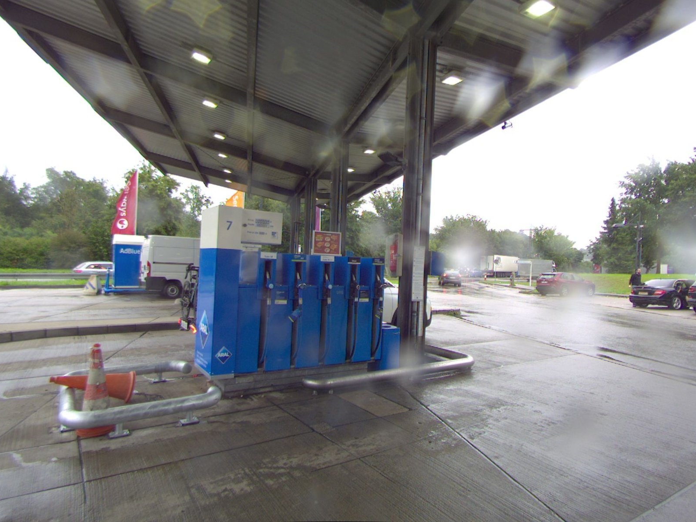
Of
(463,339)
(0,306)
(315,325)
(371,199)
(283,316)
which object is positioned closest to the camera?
(283,316)

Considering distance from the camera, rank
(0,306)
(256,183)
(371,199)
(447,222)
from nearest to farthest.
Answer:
(0,306)
(256,183)
(371,199)
(447,222)

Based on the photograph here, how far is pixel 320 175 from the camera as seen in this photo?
18174 millimetres

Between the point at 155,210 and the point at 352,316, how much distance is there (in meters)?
40.5

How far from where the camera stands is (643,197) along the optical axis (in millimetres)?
50606

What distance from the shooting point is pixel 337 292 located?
544 cm

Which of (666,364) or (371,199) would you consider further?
(371,199)

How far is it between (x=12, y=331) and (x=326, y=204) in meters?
7.51

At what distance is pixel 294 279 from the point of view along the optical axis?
504 cm

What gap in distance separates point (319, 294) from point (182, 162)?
57.3ft

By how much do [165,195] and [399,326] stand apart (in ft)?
131

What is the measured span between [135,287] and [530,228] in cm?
7527

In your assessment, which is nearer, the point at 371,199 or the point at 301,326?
the point at 301,326

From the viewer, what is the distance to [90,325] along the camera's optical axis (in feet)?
27.4

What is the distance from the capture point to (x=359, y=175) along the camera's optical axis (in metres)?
19.3

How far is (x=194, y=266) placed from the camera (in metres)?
4.74

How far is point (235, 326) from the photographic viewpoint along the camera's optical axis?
15.3ft

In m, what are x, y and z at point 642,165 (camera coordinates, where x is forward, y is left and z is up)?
(49.30, -33.41, 10.39)

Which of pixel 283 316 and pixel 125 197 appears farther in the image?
pixel 125 197

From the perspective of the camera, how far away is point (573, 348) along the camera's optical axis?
7696 mm

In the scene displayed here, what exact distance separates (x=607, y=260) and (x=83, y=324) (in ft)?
166

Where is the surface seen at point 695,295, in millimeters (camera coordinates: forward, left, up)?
(17325, -13863, -1322)

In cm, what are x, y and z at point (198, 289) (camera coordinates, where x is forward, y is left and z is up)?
(494, 174, -32)
